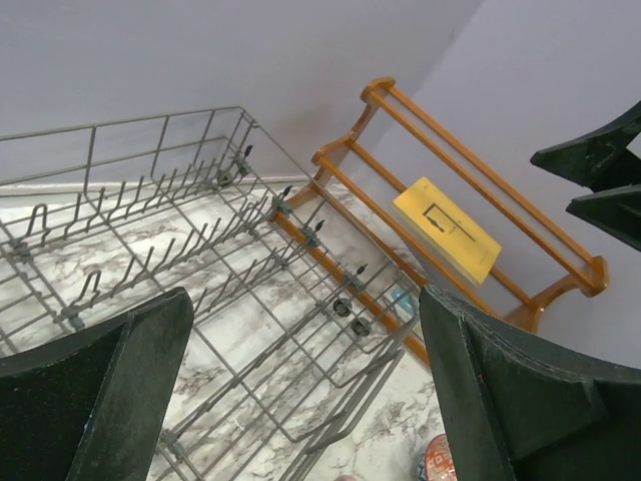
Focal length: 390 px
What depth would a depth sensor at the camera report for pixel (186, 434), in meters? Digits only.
0.466
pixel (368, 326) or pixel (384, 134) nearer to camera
pixel (368, 326)
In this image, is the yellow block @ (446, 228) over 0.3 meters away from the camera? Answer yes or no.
Yes.
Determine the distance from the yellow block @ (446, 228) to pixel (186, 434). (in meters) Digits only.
0.546
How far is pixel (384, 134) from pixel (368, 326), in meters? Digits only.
0.540
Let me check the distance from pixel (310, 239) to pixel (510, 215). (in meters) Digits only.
0.328
